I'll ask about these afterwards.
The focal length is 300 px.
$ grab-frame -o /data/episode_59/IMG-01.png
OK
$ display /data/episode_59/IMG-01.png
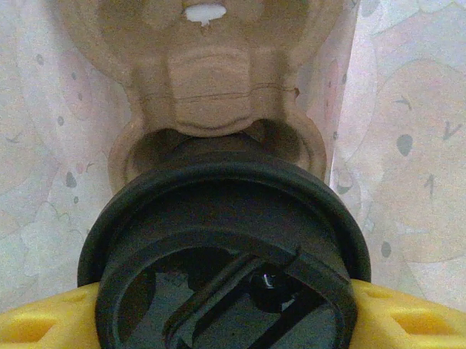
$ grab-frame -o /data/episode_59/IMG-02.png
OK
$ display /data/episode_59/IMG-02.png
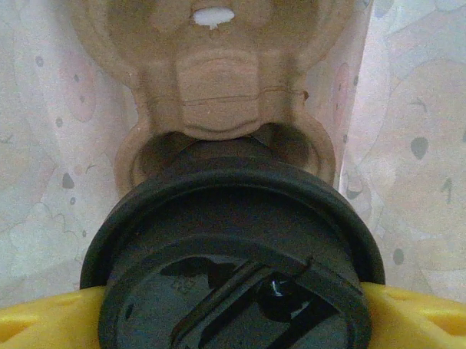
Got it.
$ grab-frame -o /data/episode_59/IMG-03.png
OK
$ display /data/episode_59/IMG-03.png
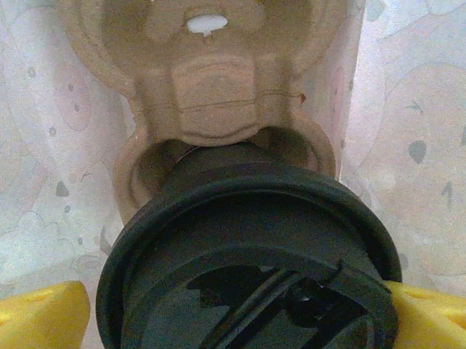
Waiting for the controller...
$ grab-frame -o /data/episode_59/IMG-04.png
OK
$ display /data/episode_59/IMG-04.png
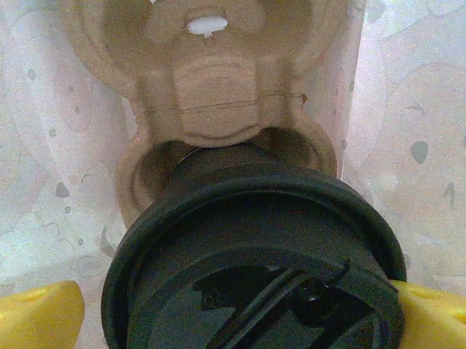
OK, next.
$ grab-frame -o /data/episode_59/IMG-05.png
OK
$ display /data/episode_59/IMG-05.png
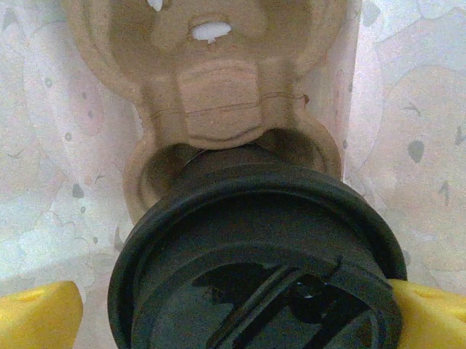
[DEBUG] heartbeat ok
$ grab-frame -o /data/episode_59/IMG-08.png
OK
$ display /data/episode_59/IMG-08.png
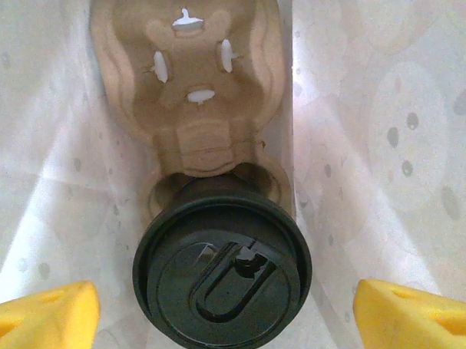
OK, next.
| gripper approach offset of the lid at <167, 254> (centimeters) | 3.0 |
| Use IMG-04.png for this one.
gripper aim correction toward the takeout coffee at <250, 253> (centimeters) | right by 0.5, up by 2.8 |
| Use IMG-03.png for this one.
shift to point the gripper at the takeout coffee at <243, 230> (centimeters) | right by 0.4, up by 3.2 |
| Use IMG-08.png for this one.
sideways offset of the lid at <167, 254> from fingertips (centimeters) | left by 2.4 |
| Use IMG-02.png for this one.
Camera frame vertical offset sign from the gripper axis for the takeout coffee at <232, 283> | up |
